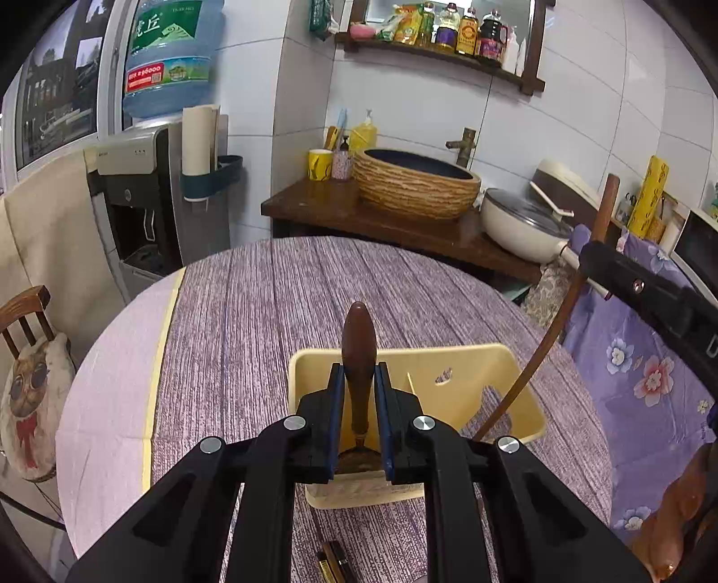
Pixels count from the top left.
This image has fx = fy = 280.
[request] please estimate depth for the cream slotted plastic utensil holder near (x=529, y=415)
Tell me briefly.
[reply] I'd say 5.4 inches.
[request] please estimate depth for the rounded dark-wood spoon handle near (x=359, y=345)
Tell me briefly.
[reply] I'd say 4.7 inches.
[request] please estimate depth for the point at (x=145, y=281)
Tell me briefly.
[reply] I'd say 25.8 inches.
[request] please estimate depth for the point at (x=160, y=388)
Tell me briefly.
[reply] I'd say 9.7 inches.
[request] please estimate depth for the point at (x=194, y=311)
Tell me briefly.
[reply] I'd say 13.6 inches.
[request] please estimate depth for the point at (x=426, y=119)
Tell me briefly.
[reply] I'd say 32.6 inches.
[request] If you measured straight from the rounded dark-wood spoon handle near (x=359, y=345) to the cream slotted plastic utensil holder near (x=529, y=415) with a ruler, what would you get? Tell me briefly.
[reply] Roughly 4.7 inches.
